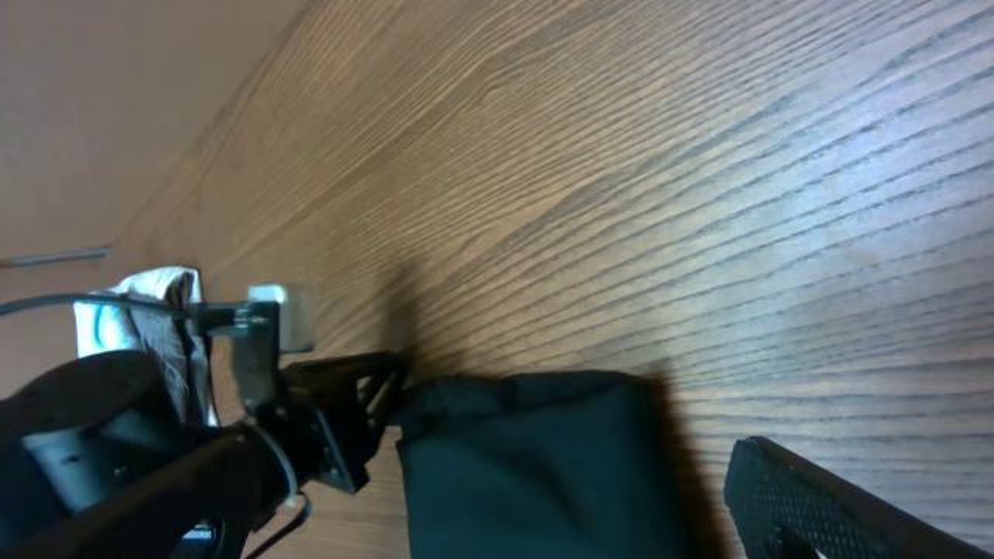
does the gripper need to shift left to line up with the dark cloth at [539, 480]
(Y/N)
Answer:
N
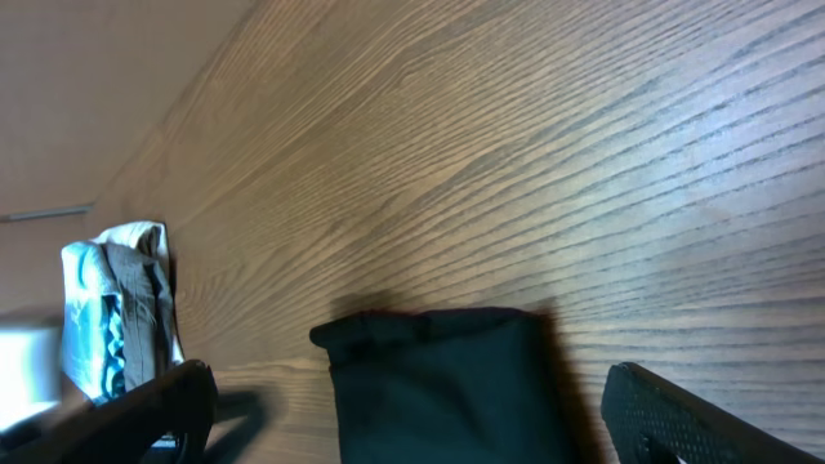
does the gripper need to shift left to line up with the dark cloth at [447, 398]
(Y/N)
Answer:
N
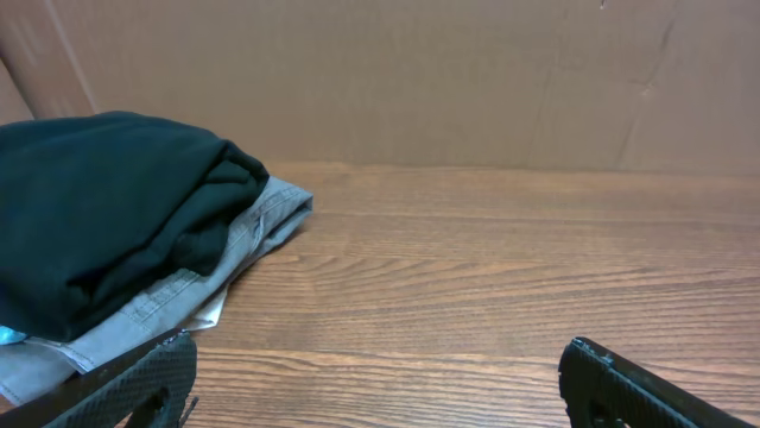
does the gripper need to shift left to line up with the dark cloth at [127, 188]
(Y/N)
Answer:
Y
